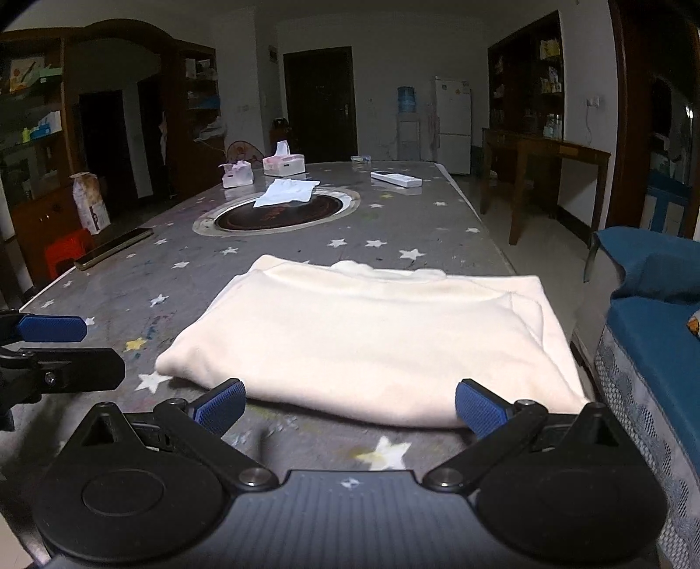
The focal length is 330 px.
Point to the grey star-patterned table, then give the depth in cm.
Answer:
[281, 245], 40.6 cm

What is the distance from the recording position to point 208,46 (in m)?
2.97

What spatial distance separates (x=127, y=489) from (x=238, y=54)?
4.79m

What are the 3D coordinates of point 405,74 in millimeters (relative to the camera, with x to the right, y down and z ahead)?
(810, -3321, 3835)

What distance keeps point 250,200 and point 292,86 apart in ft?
15.22

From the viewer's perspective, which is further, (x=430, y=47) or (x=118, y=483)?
(x=430, y=47)

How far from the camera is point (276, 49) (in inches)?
145.38

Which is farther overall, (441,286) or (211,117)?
(211,117)

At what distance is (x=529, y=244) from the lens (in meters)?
2.10

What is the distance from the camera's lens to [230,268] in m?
0.36

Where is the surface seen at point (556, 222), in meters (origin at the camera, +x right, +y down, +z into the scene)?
(1.953, -0.761, 2.550)

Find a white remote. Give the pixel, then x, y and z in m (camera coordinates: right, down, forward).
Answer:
[396,178], at (0.104, -0.278, 0.685)

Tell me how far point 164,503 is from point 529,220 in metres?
3.11

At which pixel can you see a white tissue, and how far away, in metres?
[287,192], 0.658 metres

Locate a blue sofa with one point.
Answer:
[656,306]

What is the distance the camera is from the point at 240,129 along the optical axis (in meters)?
3.75

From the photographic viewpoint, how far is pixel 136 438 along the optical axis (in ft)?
0.20

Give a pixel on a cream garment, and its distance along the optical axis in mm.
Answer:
(362,337), 204 mm

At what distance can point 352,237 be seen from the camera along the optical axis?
413mm

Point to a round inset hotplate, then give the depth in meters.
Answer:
(280, 212), 0.559 meters

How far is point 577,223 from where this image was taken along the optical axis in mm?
2181

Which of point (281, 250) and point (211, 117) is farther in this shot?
point (211, 117)

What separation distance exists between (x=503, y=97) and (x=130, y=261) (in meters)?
4.67
